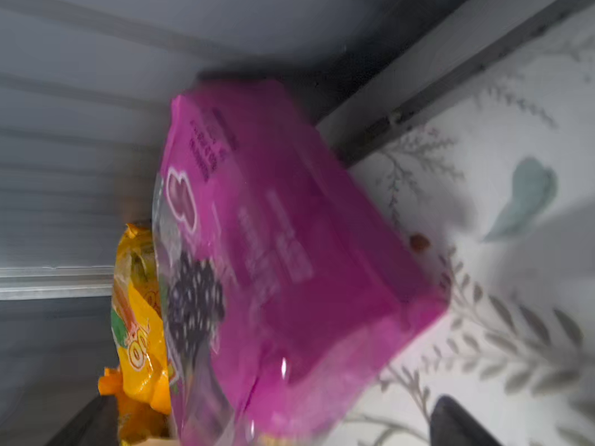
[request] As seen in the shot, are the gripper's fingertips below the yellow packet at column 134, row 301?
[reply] yep
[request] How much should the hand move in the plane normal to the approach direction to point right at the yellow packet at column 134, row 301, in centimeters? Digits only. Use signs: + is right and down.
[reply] [-13.9, 17.3]
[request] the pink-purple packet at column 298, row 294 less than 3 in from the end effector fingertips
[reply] yep
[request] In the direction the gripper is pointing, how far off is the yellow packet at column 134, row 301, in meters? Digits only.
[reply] 0.242
